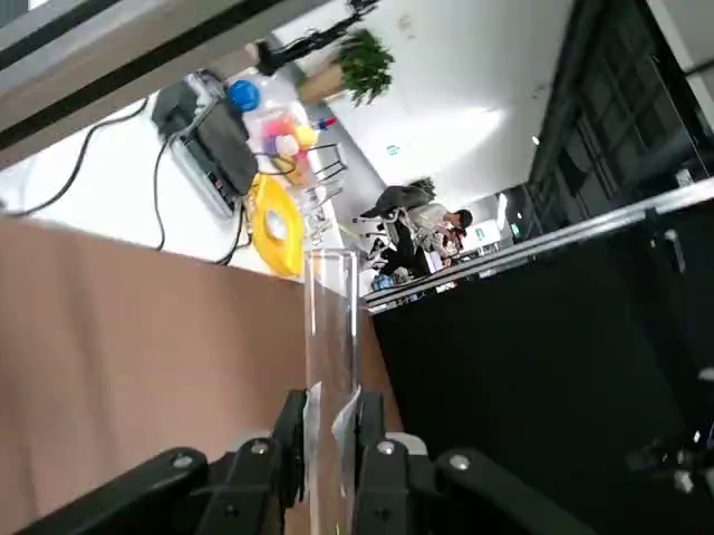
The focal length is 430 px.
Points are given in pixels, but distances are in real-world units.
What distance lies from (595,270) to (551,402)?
0.40 metres

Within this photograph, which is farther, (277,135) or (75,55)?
(277,135)

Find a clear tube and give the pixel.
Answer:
(333, 369)

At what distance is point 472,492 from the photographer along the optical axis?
0.09m

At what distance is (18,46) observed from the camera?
0.21m

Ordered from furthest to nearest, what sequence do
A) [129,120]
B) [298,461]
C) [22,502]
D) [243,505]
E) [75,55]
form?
1. [129,120]
2. [22,502]
3. [75,55]
4. [298,461]
5. [243,505]

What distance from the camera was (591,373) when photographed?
1.20 metres

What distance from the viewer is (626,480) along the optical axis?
1142 mm

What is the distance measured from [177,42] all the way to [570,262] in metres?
1.27

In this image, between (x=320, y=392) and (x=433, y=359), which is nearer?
(x=320, y=392)

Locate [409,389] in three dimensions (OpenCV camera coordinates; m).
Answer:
(0.159, 0.363, 1.354)

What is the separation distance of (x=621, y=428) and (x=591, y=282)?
0.40 metres

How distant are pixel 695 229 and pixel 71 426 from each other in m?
1.39

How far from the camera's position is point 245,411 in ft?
1.94

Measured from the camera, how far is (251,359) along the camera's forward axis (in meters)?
0.65

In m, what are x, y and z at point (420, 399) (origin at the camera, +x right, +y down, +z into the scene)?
(0.189, 0.391, 1.341)

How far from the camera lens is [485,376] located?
129.0 centimetres

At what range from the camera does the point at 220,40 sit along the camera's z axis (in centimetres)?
20.5
